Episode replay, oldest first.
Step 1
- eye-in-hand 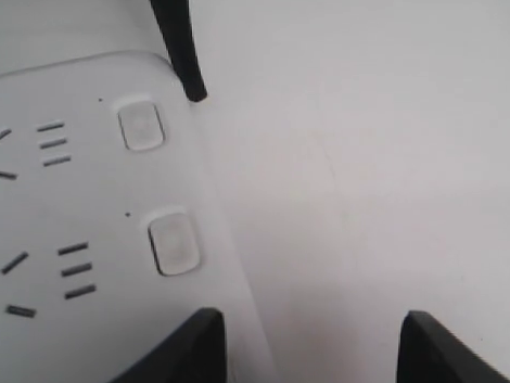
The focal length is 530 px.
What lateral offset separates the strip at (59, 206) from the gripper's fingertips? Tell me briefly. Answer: 6.8 centimeters to the left, more or less.
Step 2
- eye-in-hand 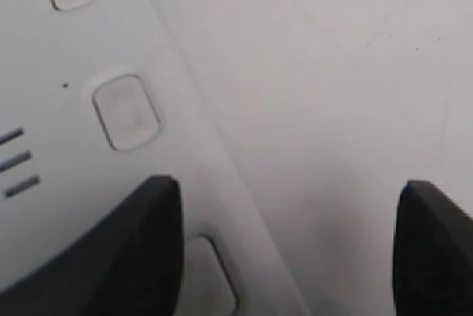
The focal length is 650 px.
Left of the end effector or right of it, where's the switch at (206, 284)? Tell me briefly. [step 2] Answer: Left, as far as I can tell.
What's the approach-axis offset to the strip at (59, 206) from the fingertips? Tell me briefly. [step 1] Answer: Approx. 3.9 centimeters.
